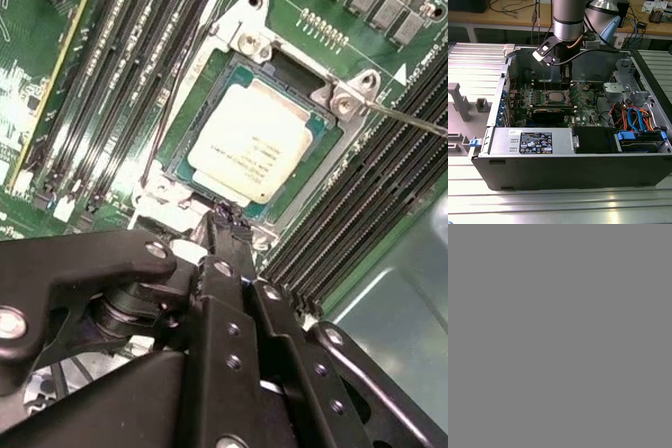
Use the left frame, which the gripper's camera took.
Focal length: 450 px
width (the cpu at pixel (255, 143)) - 4.3 centimeters.
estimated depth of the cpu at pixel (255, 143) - 18.7 centimeters.
